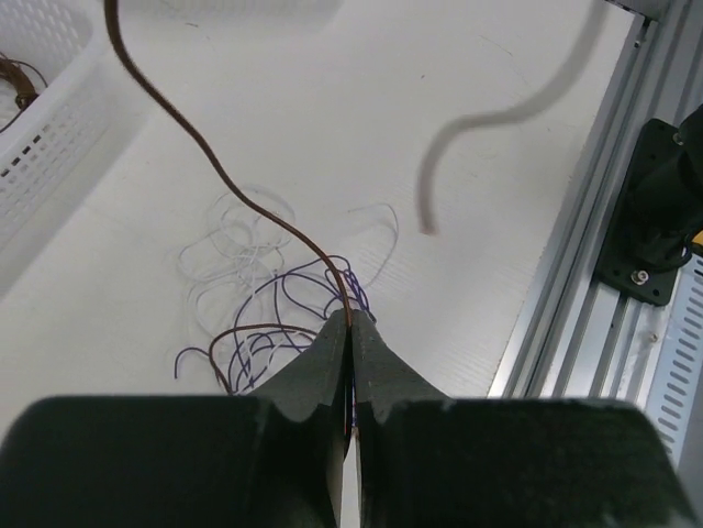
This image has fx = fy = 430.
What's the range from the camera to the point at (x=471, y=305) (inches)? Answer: Around 15.0 in.
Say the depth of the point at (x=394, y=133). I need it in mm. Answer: 422 mm.
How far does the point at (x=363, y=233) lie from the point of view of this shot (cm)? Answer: The depth is 38.8 cm.
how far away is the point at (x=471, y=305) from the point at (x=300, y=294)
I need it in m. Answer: Close to 0.151 m.
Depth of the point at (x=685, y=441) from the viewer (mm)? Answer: I'd estimate 364 mm.
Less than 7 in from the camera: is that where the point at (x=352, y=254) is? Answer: No.
